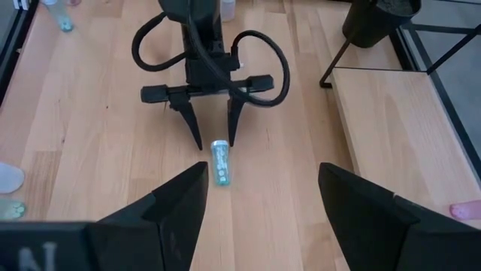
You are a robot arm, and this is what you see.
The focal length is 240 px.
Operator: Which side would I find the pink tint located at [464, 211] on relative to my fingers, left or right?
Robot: right
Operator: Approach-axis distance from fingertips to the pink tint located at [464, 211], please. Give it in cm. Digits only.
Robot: 18.6
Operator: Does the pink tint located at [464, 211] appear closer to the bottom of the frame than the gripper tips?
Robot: yes
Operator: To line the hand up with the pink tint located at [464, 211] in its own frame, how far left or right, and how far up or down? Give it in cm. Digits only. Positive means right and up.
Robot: [30.6, -16.5]
